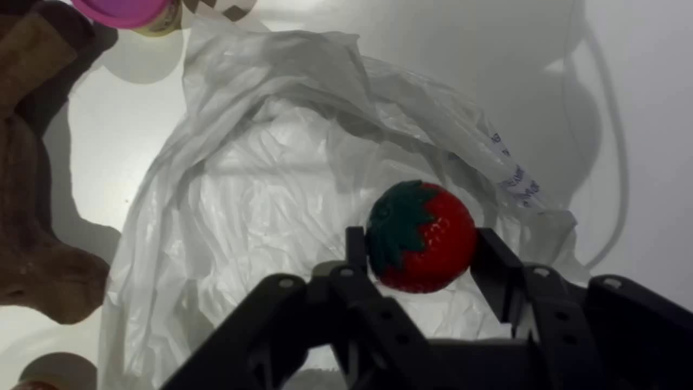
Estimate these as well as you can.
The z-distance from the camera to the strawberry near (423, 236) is 14.9 cm.
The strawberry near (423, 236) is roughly 4.3 cm across.
